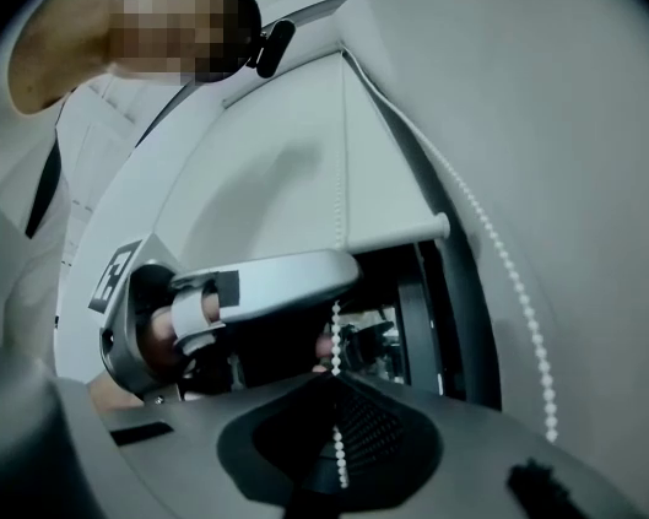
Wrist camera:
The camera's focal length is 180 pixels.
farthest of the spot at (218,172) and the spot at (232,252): the spot at (218,172)
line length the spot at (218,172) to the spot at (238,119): 385 millimeters
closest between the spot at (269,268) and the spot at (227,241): the spot at (269,268)
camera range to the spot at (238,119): 616 millimeters
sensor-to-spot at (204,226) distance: 339 millimeters
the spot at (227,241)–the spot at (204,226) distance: 111 millimeters
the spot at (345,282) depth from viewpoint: 103 millimeters
